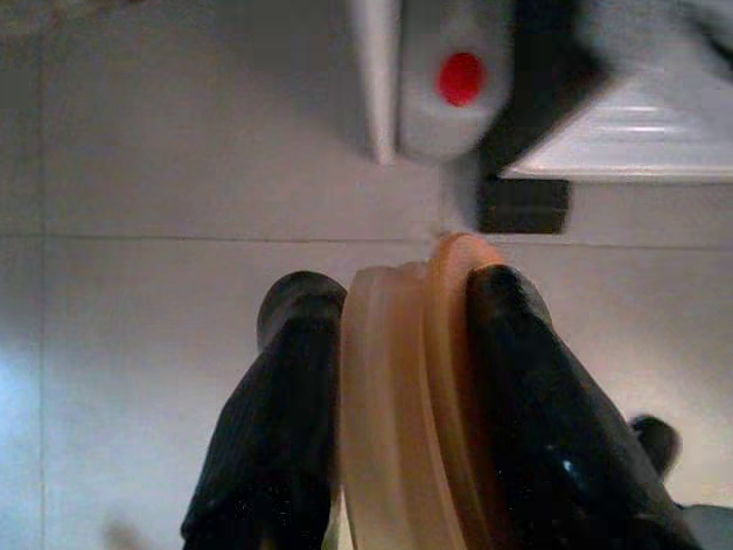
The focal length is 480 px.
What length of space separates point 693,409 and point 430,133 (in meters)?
0.516

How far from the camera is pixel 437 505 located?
0.062 m

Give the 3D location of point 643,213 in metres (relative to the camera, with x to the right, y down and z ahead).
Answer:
(0.359, -0.080, 0.609)

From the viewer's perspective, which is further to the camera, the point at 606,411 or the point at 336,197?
the point at 336,197

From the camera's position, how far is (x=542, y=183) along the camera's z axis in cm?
57.0

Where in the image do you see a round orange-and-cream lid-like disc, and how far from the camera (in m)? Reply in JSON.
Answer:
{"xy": [406, 406], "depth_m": 0.070}

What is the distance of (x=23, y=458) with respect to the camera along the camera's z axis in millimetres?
646

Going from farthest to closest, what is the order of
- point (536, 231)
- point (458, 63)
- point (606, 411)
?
point (536, 231), point (458, 63), point (606, 411)

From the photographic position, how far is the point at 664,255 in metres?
0.615

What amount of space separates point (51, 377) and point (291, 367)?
0.718 meters

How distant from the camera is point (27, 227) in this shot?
2.087 feet

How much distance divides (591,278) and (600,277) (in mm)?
13

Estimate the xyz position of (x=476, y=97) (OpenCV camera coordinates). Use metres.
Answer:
(0.097, -0.156, 0.415)

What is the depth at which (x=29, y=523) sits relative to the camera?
64.7 cm

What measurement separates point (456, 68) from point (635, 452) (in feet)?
1.296

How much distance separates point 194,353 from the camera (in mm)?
626

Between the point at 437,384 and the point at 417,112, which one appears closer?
the point at 437,384

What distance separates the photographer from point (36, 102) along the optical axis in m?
0.631
